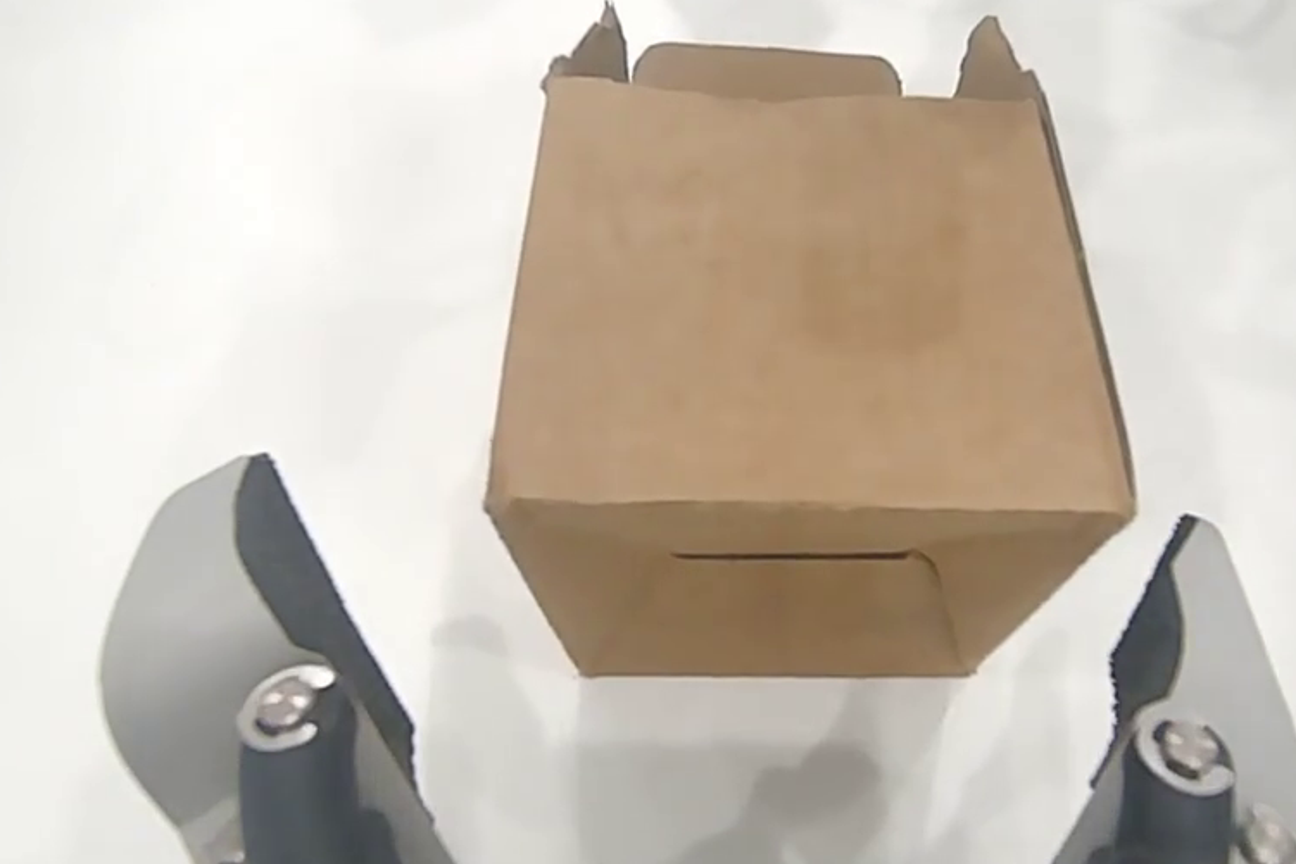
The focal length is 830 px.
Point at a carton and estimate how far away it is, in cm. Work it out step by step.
Position in the image: (805, 368)
Endpoints: (507, 345), (1105, 348)
Apparent span = √((1105 - 507)² + (348 - 345)²) = 598 px
Actual span ≈ 7.8 cm
Depth = focal length × actual span / apparent span = 830 × 7.8 / 598 = 10.8 cm
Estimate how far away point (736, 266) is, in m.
0.11
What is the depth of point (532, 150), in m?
0.24
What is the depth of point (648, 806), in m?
0.16
